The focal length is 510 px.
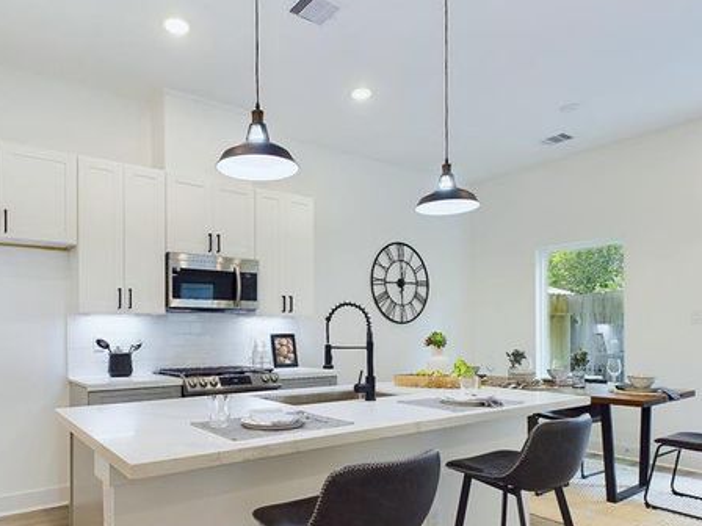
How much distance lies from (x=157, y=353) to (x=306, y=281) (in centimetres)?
146

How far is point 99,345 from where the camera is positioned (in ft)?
11.5

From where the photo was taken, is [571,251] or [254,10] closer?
[254,10]

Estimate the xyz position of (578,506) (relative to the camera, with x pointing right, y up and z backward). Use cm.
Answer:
(162, -178, -367)

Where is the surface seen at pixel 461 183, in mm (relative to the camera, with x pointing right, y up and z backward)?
(1296, 908, -6659)

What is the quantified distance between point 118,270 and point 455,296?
165 inches

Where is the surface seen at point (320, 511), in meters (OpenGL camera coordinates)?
(-0.08, -0.65, -1.25)

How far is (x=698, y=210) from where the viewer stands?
16.3ft

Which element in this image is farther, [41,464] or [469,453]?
[41,464]

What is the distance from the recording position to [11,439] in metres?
3.14

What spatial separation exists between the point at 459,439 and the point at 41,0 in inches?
130

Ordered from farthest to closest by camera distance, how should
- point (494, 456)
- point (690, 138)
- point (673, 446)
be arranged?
point (690, 138)
point (673, 446)
point (494, 456)

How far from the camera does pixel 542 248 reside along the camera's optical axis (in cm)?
606

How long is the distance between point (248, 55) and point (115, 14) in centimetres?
88

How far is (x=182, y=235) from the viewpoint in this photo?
384 cm

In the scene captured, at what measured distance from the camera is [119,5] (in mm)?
3006

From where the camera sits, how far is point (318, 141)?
5238mm

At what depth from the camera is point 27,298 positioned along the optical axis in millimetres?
3359

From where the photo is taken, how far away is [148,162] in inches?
163

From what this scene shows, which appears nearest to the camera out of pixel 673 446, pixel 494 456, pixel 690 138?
pixel 494 456

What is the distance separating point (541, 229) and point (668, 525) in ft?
11.2

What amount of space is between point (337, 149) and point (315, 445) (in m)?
4.24

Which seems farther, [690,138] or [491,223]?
[491,223]
